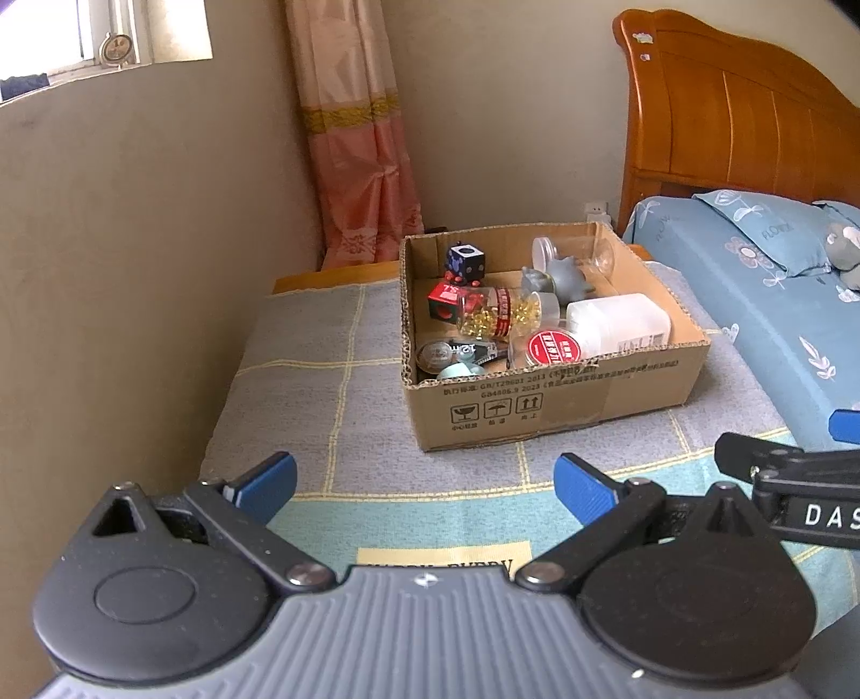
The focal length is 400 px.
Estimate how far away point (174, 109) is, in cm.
34.0
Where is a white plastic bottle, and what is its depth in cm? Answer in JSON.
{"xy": [618, 323], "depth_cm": 31.7}
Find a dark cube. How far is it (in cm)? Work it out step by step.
Position in the image: (465, 262)
Opposite edges: (445, 263), (485, 266)
Size in the image = √((485 - 445)² + (266 - 263)²) = 40 px
True size ≈ 4.5 cm
Distance from the camera = focal length × true size / size in the image = 400 × 4.5 / 40 = 45.0 cm
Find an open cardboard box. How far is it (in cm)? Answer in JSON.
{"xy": [559, 409], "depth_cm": 29.5}
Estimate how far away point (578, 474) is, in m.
0.116
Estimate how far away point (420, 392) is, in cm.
26.8
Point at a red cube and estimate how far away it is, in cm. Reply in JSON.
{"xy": [446, 304], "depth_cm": 39.4}
